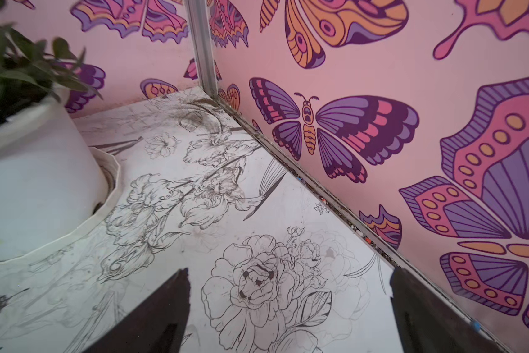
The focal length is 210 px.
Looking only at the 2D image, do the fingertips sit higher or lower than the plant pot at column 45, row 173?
lower

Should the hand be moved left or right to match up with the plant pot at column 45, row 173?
left

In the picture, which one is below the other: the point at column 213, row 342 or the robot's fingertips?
the point at column 213, row 342

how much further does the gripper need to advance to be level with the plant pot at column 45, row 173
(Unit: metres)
0.109

